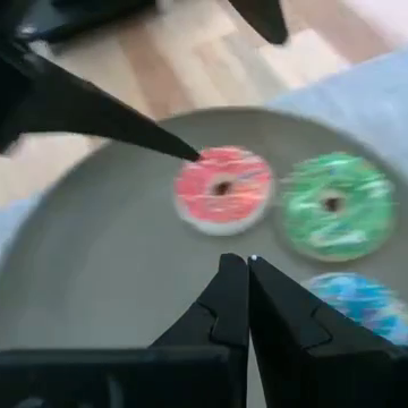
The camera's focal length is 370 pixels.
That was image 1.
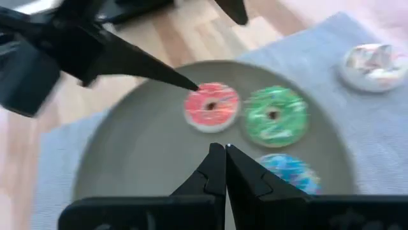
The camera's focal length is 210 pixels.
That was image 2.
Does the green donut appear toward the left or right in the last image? Right.
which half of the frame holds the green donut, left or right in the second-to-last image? Right.
